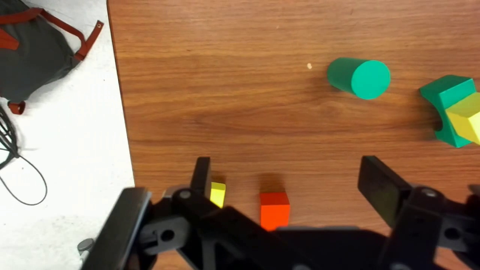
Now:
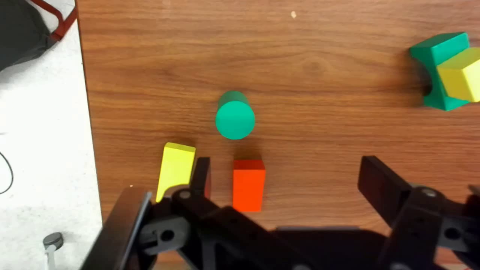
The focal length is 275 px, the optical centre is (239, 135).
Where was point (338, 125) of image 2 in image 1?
[355, 159]
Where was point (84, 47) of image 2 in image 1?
[125, 104]
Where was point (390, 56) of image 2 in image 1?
[401, 97]
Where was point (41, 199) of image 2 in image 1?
[73, 208]
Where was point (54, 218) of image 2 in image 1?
[86, 225]
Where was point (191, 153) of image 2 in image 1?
[223, 190]
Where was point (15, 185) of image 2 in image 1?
[49, 197]
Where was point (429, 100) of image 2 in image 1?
[441, 135]
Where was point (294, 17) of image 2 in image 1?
[310, 68]
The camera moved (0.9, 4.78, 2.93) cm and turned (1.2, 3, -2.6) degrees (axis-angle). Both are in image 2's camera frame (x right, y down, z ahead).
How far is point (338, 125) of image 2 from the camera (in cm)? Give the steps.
Same point in image 1: (355, 159)
Lens distortion: small
Without the rotation = (355, 159) rotated by (-1.2, -3, 2.6) degrees = (337, 169)
Disparity in y = 169 - 125 = 44 px
Pixels from centre = 169 - 135 = 34 px
Depth = (focal length · move down - pixels from centre · move ahead) / disparity = (275 · 4.78 - 34 · 2.93) / 44 = (1314.5 - 99.62) / 44 = 1214.88 / 44 = 27.6 cm
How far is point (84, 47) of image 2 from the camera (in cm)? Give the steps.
Same point in image 1: (125, 104)
Lens distortion: small
Without the rotation = (125, 104) rotated by (-1.2, -3, 2.6) degrees = (109, 104)
Disparity in y = 104 - 47 = 57 px
Pixels from centre = 104 - 135 = -31 px
Depth = (focal length · move down - pixels from centre · move ahead) / disparity = (275 · 4.78 - (-31) · 2.93) / 57 = (1314.5 - (-90.83)) / 57 = 1405.33 / 57 = 24.7 cm
